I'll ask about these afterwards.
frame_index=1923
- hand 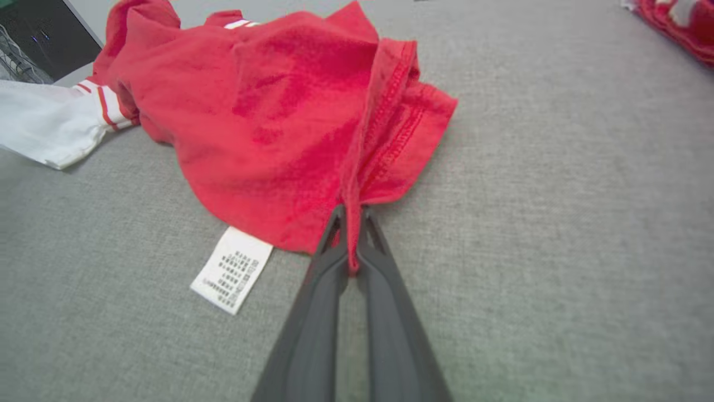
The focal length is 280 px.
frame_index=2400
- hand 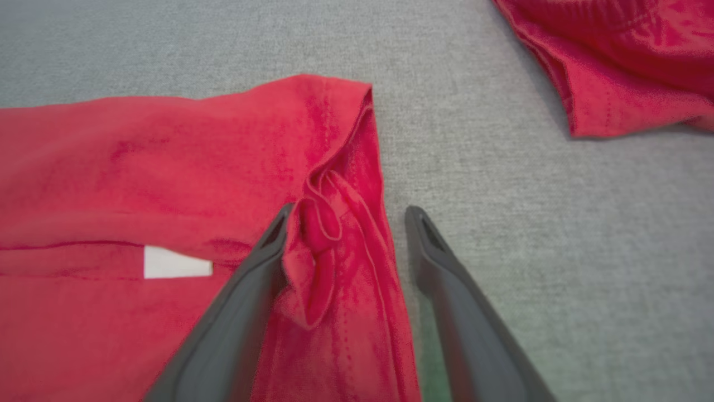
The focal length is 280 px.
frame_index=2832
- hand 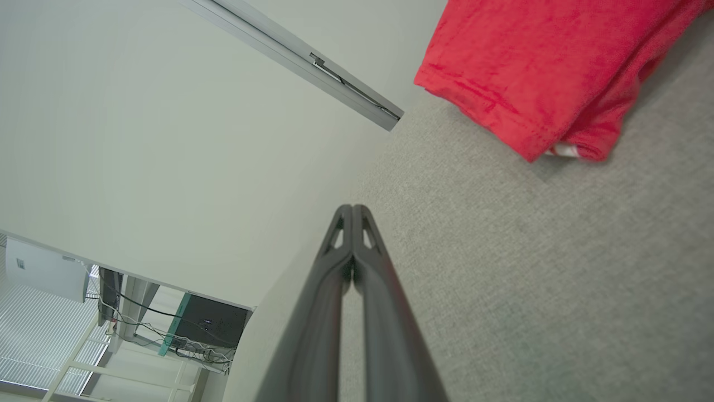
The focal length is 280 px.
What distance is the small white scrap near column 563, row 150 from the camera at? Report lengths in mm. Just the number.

136

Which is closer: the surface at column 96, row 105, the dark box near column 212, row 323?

surface at column 96, row 105

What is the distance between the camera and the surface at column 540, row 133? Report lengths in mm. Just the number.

131

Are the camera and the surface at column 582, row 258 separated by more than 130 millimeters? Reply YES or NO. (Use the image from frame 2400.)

NO.

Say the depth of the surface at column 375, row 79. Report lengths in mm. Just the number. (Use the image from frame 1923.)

119

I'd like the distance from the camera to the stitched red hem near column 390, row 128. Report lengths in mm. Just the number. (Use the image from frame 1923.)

124

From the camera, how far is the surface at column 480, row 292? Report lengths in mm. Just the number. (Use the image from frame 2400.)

68

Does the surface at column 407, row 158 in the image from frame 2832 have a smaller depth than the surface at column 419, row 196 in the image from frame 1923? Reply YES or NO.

NO.

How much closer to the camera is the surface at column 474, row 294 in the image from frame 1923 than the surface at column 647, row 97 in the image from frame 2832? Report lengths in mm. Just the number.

32

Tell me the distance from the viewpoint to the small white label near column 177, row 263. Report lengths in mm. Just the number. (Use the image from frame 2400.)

93

